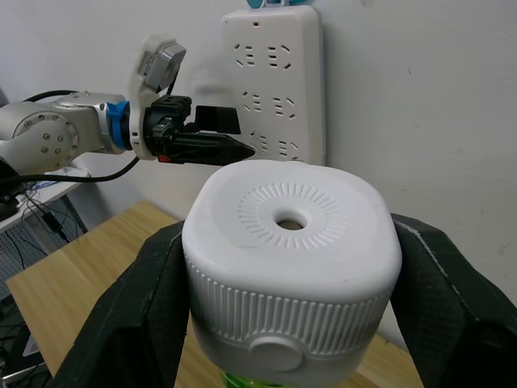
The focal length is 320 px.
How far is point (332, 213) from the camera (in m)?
0.089
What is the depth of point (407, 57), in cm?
21.3
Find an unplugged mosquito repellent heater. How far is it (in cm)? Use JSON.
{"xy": [293, 255], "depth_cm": 7.2}
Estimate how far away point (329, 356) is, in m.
0.073
